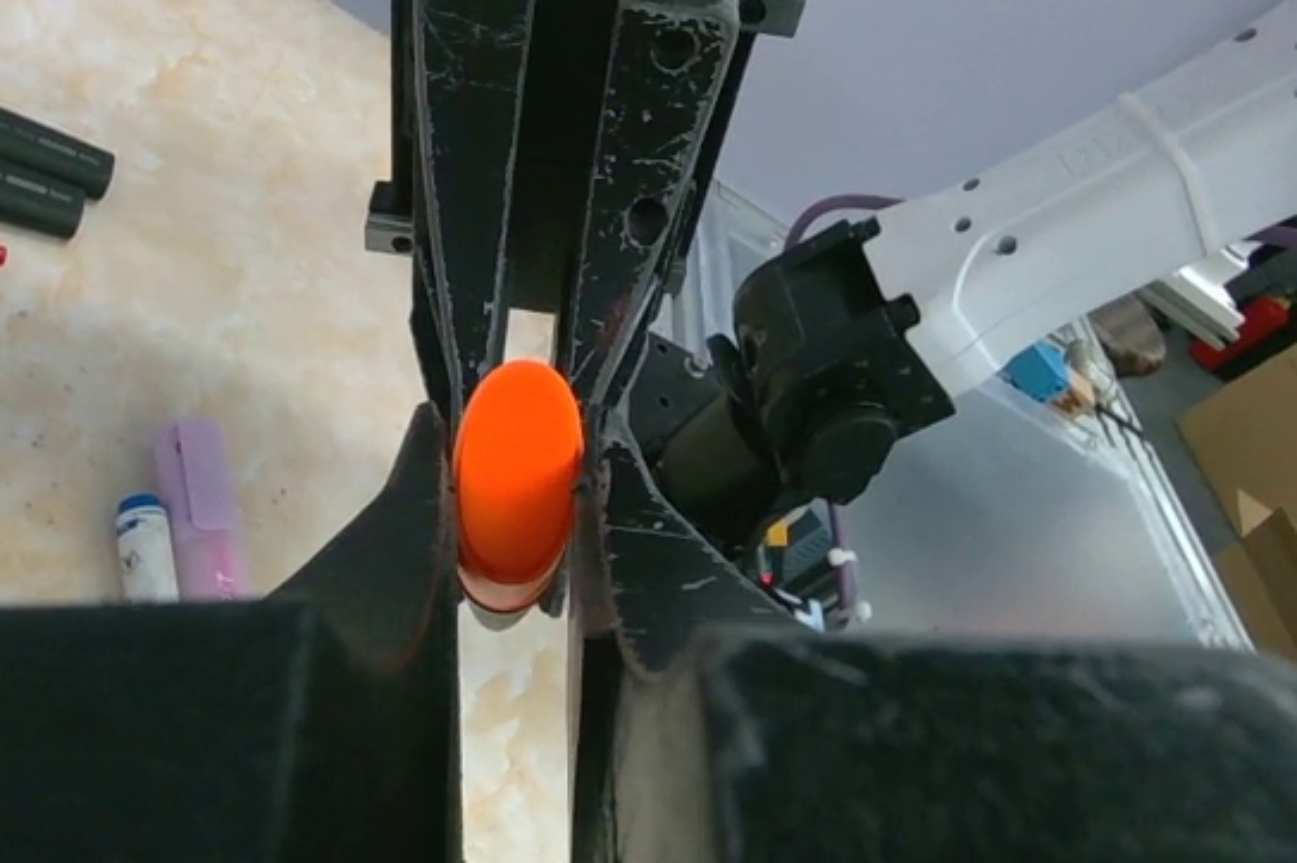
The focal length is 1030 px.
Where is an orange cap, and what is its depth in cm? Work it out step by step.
Position in the image: (520, 444)
Endpoints: (518, 361), (518, 609)
Apparent span = 609 − 361 = 248 px
True span ≈ 3.1 cm
Depth = focal length × true span ÷ apparent span = 1030 × 3.1 ÷ 248 = 12.9 cm
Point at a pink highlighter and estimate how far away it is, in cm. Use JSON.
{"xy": [196, 492], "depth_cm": 33.3}
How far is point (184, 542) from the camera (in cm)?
32.5
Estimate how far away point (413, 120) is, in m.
0.195
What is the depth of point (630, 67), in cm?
18.5
